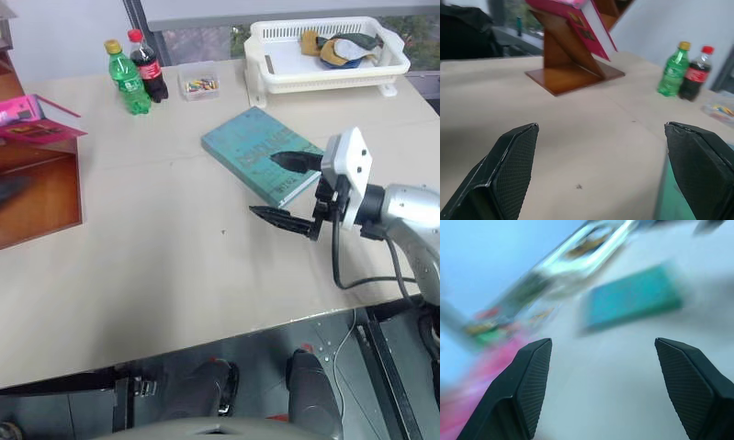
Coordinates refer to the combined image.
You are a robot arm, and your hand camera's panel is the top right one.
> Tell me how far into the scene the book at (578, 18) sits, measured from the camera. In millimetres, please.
363 millimetres, roughly.
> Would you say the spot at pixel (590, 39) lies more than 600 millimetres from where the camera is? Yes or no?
No.
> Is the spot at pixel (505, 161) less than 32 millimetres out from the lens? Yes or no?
No.
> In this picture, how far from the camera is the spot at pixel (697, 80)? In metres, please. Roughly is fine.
0.49 metres.
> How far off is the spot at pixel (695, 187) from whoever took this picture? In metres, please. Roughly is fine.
0.07 metres, roughly.
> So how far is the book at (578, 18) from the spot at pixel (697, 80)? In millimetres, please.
Roughly 365 millimetres in a straight line.
